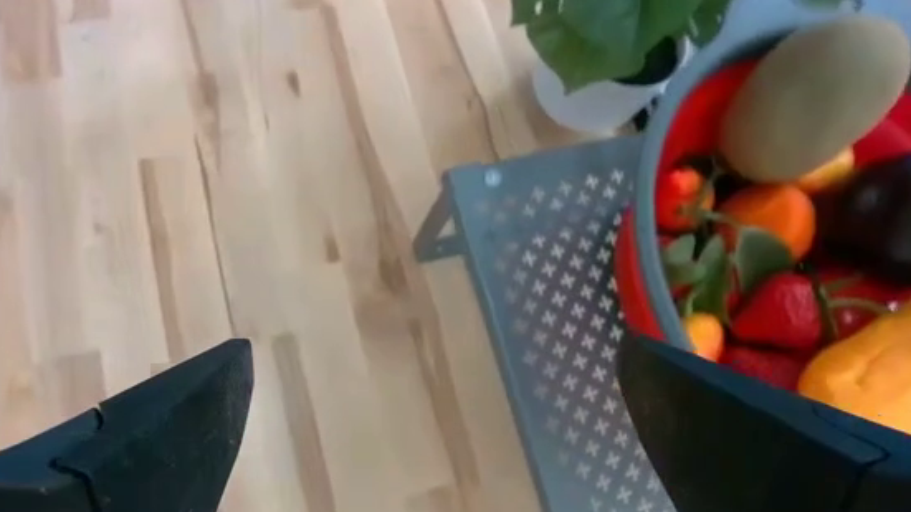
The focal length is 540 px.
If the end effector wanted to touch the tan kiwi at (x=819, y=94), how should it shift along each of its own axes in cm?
My fingers reach the tan kiwi at (x=819, y=94) once I move 15.2 centimetres right, 4.8 centimetres up and 12.2 centimetres forward.
